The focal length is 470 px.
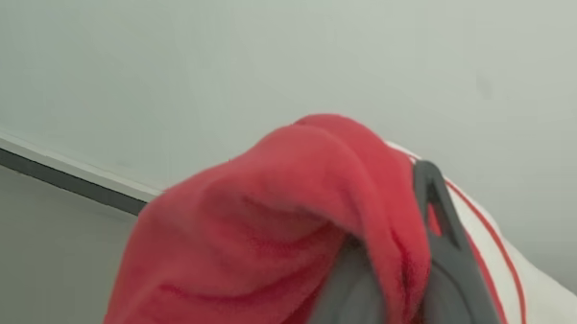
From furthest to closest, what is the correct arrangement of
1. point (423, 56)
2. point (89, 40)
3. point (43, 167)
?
1. point (43, 167)
2. point (89, 40)
3. point (423, 56)

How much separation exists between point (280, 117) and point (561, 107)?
0.398 m

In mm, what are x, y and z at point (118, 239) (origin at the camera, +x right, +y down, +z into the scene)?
(-281, 131, 897)

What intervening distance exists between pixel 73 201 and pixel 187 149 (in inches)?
10.56

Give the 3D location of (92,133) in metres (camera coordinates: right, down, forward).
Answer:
(-0.323, -0.049, 0.895)

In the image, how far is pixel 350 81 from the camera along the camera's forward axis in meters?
0.664

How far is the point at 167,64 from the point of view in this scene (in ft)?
2.539

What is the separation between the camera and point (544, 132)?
57.8cm

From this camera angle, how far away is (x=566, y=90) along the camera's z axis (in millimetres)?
543

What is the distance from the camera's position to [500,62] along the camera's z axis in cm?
56.5

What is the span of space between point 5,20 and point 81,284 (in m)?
0.436

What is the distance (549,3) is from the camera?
0.510 m

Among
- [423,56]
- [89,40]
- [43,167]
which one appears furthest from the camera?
[43,167]

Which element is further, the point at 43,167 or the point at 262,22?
the point at 43,167

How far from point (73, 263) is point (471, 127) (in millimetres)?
653

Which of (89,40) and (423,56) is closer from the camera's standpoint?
(423,56)

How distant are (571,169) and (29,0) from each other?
33.69 inches

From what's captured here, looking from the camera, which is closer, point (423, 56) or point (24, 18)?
point (423, 56)

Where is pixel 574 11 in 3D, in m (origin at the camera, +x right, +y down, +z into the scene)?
(0.341, -0.186, 0.501)

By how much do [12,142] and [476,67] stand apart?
0.824 metres

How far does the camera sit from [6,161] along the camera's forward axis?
1003 mm

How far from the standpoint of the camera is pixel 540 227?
2.107 ft

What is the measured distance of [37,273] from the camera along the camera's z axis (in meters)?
0.817
